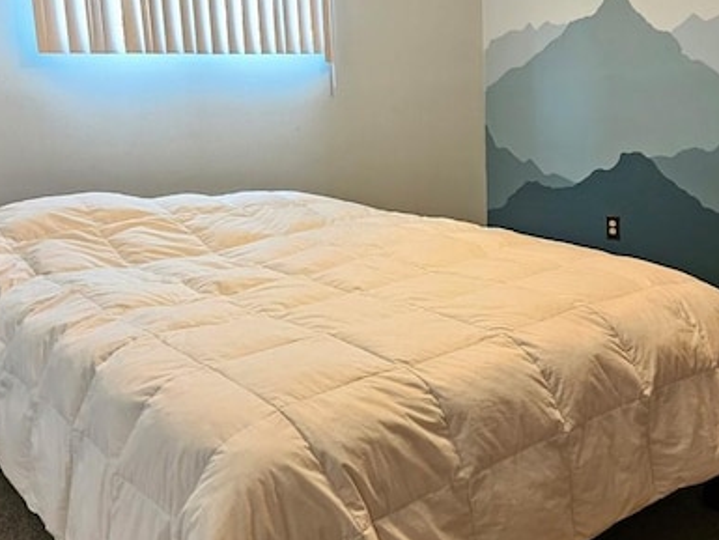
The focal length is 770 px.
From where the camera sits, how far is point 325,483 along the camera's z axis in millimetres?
1219

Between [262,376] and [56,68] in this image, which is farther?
[56,68]

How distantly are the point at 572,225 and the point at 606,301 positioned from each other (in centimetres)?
226

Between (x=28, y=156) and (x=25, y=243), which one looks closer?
(x=25, y=243)

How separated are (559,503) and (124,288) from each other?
1.16 meters

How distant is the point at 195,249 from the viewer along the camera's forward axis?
99.0 inches

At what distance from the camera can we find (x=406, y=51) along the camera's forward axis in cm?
389

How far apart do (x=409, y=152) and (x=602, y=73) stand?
1.04 metres

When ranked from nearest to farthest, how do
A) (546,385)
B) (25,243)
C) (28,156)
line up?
(546,385), (25,243), (28,156)

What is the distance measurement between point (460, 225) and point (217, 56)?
55.0 inches

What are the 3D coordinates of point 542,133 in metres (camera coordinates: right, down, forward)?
(0.97, -0.72, 3.99)

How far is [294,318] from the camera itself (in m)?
1.72

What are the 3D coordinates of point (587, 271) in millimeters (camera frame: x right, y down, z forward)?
(593, 4, 1983)

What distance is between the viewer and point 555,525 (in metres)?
1.51

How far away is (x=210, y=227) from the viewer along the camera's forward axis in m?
2.66

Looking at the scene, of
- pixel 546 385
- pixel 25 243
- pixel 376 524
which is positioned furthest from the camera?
pixel 25 243

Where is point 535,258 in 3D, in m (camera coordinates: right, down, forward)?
(0.49, -0.03, 2.15)

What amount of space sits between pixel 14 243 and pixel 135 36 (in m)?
1.02

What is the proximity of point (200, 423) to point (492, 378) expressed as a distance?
21.5 inches

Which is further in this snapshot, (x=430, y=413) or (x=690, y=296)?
(x=690, y=296)

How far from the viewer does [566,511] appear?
1528 millimetres

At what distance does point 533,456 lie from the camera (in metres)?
1.48

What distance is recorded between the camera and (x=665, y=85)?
3.42 meters
